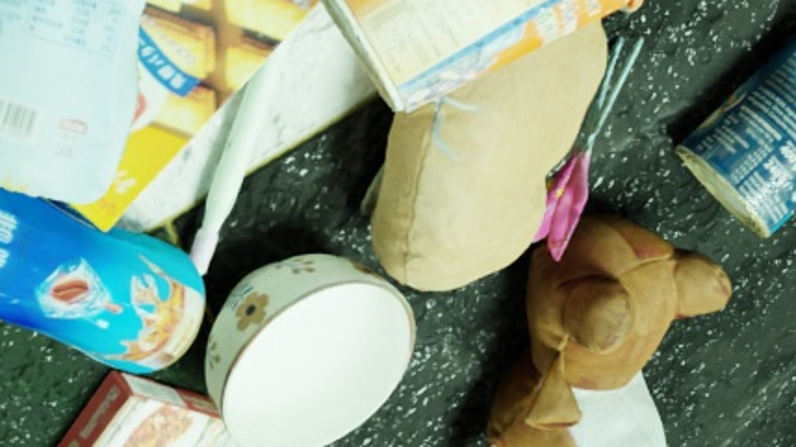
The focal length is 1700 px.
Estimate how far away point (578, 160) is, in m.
0.890
